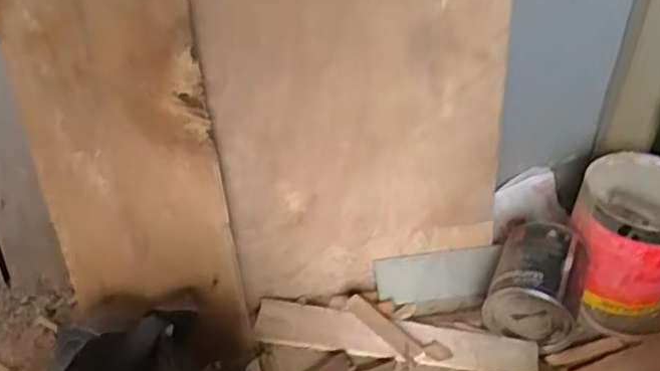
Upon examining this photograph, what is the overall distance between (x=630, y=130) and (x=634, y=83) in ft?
0.249

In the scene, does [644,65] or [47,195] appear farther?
[644,65]

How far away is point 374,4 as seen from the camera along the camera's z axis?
794mm

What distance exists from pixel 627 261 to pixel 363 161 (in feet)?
1.159

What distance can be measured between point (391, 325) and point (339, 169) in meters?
0.210

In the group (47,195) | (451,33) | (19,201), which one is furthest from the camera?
(19,201)

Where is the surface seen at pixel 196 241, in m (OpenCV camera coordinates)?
(-0.157, 0.066, 0.818)

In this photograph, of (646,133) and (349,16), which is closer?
(349,16)

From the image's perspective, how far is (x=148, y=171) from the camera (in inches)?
29.31

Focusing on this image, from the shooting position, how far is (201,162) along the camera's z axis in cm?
77.6

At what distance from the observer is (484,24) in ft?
2.762

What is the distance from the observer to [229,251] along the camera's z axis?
0.845 m

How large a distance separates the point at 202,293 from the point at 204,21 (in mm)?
305

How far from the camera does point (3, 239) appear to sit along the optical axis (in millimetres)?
998

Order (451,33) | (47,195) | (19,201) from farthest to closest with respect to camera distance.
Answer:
(19,201) > (451,33) > (47,195)

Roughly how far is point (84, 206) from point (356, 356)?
14.44 inches

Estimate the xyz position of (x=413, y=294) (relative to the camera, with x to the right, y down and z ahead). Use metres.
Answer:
(0.113, 0.147, 0.942)

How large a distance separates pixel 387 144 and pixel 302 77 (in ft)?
0.486

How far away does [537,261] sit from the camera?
843 millimetres

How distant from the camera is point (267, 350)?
0.860 m

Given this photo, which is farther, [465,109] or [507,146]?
[507,146]

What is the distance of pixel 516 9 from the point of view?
0.861 meters

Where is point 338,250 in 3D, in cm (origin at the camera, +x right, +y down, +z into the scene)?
(1.1, 8.7, 92.6)
